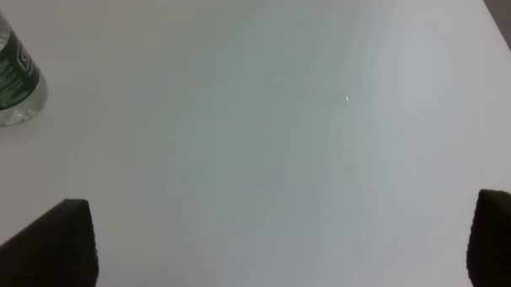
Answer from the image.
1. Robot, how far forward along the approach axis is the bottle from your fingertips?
Looks like 28.9 centimetres.
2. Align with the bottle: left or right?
Easy: left.
